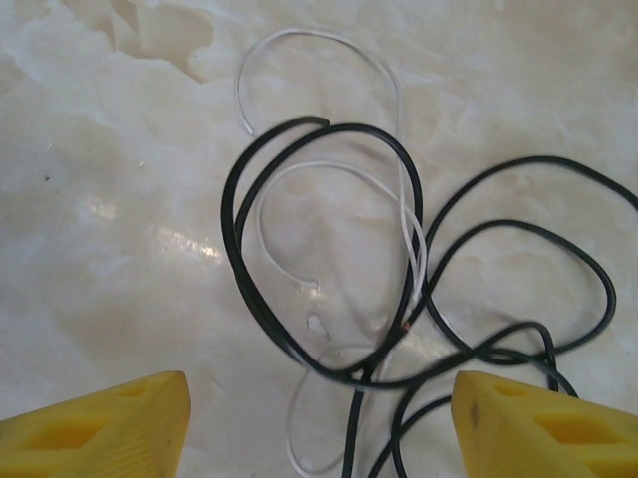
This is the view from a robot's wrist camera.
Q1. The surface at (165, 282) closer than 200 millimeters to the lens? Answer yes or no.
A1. yes

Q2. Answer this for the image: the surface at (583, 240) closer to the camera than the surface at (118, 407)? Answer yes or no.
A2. no

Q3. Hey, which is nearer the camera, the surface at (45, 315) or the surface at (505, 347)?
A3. the surface at (45, 315)

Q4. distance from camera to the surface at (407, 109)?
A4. 164 millimeters

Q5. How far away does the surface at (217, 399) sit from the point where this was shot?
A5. 146 millimeters

